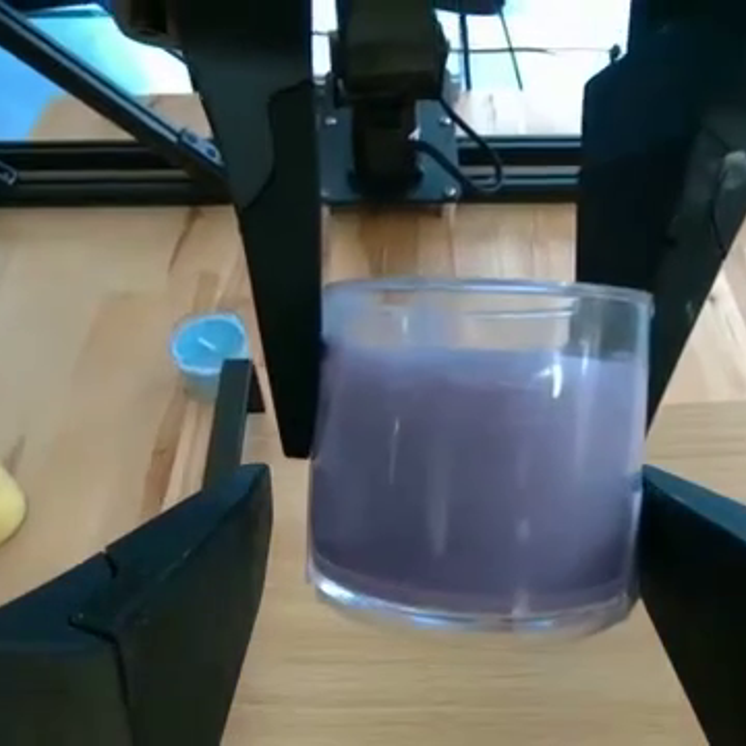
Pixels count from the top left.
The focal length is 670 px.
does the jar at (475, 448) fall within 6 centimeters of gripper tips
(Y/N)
Y.
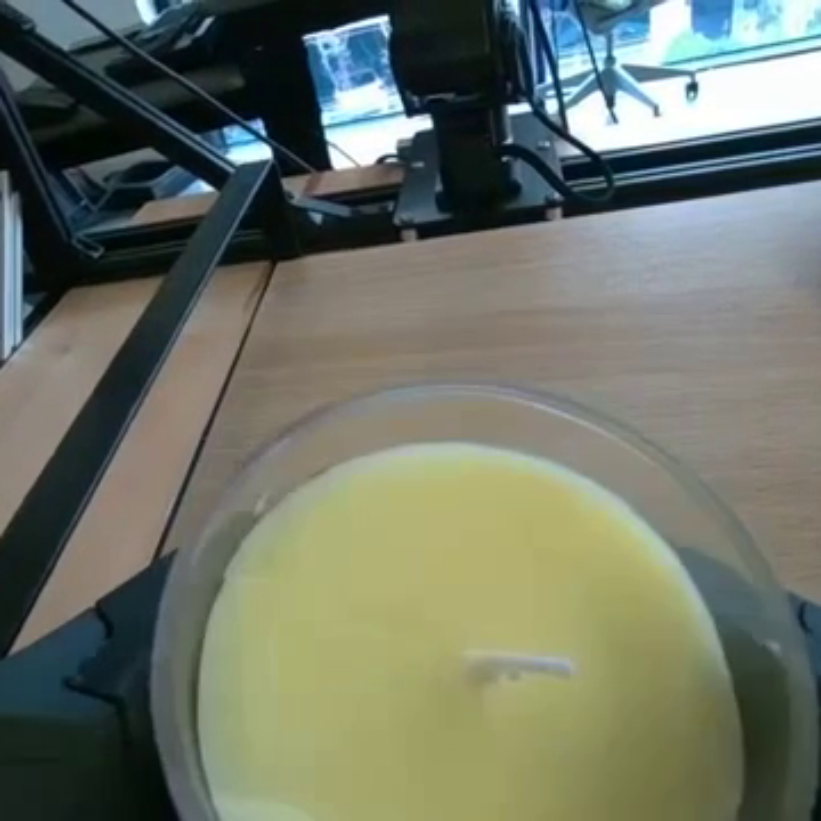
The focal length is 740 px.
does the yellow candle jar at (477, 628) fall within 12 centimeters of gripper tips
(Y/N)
Y.
